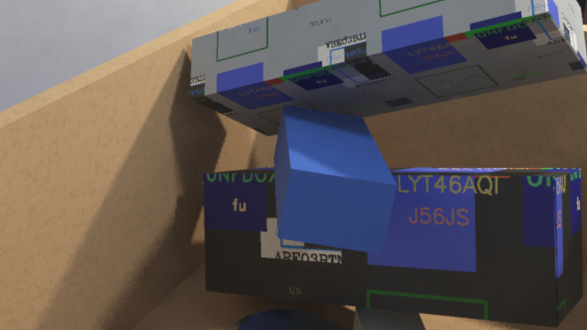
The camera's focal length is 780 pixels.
- Checking: how far is the block seen at x=331, y=181 from my camera right now?
- 0.334 m
- how far away is pixel x=577, y=8 from the camera in this shot
- 0.404 m
- How far back from the lens is the box seen at x=399, y=42?
- 0.372 m
- Find the real distance, not the image one, between the block seen at x=331, y=181 and pixel x=182, y=234.
- 0.190 m
- What distance is pixel x=427, y=214 from the camera at?
- 0.395 m
